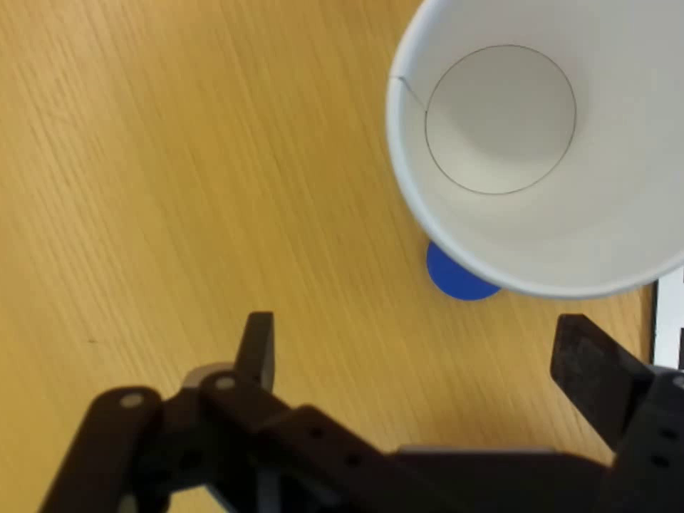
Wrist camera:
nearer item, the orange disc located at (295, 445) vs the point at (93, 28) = No orange disc in view
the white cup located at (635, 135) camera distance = 17.1 cm
